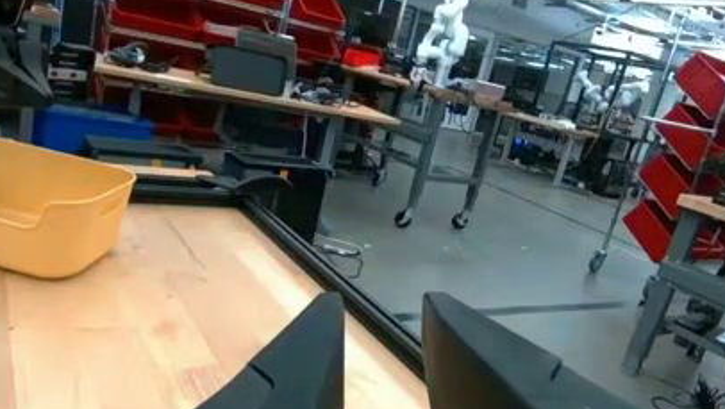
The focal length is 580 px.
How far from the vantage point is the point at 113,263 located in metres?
0.541

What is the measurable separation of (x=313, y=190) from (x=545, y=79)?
11.859 ft

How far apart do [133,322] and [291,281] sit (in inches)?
7.48

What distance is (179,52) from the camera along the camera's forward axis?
3.504 meters

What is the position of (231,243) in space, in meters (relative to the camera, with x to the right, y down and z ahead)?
(-0.154, 0.046, 0.661)

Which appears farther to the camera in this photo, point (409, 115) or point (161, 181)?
point (409, 115)

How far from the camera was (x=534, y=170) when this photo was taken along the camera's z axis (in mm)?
6779

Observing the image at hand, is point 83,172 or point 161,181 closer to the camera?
point 83,172

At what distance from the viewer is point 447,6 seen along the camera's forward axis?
11.884 ft

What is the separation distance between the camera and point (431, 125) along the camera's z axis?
12.267 ft

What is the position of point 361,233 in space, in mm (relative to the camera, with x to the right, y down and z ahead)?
(-14, 184, 3673)

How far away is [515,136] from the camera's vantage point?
22.317 ft

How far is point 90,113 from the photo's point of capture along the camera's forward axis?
8.556 feet

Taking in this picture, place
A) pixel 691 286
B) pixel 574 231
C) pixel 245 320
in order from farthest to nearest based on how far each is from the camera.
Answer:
pixel 574 231, pixel 691 286, pixel 245 320

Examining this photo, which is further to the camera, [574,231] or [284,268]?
[574,231]

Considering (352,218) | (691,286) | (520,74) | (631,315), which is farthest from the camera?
(520,74)

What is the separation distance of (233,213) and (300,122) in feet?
9.369

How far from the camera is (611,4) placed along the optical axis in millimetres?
5547

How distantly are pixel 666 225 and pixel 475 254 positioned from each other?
1.239 m

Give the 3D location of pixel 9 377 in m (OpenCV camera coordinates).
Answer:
(-0.225, 0.110, 0.347)

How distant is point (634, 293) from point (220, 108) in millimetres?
2896

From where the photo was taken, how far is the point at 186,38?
11.551ft

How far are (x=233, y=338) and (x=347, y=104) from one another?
305.9 cm
